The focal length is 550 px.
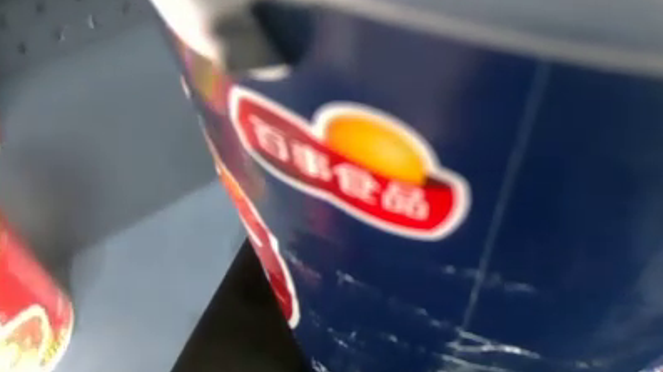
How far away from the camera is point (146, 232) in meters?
0.32

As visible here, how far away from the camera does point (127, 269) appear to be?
31.2 centimetres

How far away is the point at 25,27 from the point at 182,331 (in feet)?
0.73

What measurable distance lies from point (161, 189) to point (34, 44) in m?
0.14

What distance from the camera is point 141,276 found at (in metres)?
0.31

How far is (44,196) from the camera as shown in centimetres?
33.5

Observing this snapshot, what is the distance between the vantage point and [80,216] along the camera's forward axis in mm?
328

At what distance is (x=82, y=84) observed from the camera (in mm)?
377

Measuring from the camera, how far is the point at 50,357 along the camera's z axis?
0.28m

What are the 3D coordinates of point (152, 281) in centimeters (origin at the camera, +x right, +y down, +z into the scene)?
(-9.5, 5.1, 30.8)

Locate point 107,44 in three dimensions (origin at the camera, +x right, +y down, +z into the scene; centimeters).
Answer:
(-15.4, -9.9, 39.5)

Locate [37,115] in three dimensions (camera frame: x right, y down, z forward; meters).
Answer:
(-0.184, -0.045, 0.365)

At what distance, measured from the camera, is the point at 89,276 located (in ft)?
1.02

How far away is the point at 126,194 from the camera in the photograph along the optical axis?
1.095 feet
